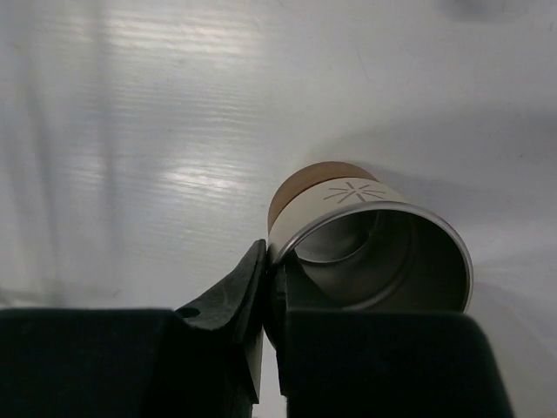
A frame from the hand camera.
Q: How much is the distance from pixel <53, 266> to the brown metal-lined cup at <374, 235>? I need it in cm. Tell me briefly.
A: A string stretched from pixel <53, 266> to the brown metal-lined cup at <374, 235> would measure 23.9 centimeters.
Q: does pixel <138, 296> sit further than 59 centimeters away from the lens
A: no
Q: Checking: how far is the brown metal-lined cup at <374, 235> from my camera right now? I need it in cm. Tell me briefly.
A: The brown metal-lined cup at <374, 235> is at a depth of 18.9 centimeters.
